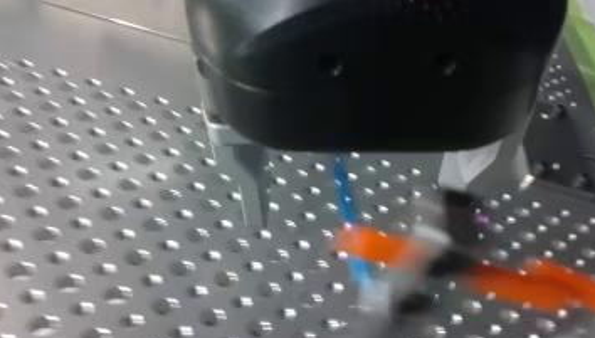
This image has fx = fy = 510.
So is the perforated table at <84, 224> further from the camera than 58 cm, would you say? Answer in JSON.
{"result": false}
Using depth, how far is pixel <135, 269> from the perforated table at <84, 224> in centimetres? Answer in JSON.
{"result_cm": 3.4}
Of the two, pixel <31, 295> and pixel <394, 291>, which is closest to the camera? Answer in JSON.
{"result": "pixel <31, 295>"}
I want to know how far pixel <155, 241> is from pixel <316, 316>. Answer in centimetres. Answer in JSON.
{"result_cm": 8.1}
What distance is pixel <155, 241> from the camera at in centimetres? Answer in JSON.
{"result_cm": 23.7}
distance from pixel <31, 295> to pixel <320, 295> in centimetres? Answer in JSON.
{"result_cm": 11.9}
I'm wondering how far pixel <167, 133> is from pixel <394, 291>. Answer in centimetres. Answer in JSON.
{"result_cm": 15.1}
